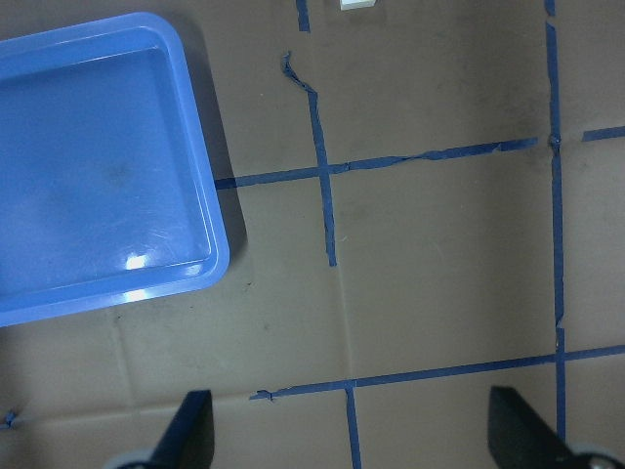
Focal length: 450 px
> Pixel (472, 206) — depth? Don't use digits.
forty-seven centimetres
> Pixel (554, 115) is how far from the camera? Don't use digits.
forty-five centimetres
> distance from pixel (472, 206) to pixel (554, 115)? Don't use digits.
twelve centimetres
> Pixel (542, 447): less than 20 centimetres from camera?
yes
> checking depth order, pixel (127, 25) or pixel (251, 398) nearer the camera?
pixel (127, 25)
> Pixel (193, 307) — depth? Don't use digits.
forty-nine centimetres
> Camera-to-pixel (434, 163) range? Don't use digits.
forty-six centimetres
